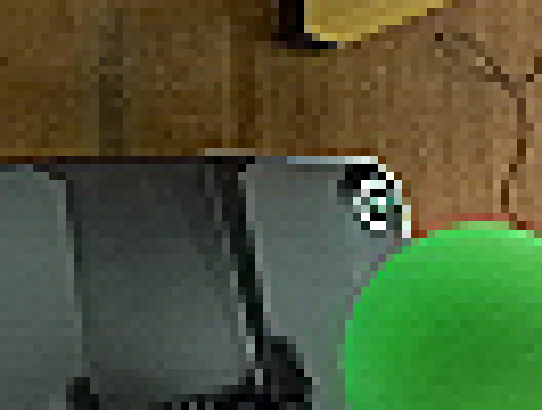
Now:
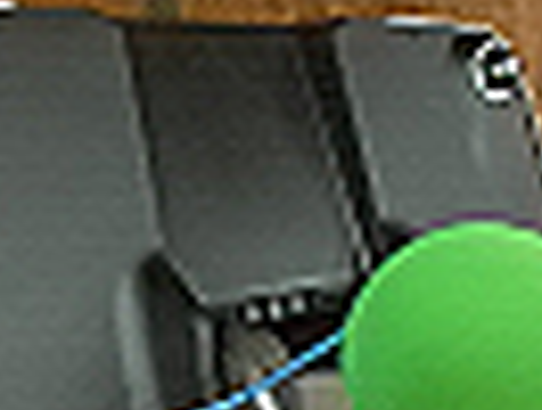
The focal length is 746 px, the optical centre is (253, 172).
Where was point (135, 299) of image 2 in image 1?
out of view
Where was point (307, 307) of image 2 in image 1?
out of view
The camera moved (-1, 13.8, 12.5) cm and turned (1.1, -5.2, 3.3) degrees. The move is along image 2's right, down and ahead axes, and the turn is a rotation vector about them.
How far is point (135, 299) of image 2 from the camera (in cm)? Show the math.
Same point in image 1: out of view, so can't triangulate
Depth ≈ 48.1 cm
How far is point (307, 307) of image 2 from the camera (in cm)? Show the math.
Same point in image 1: out of view, so can't triangulate
Depth ≈ 57.2 cm
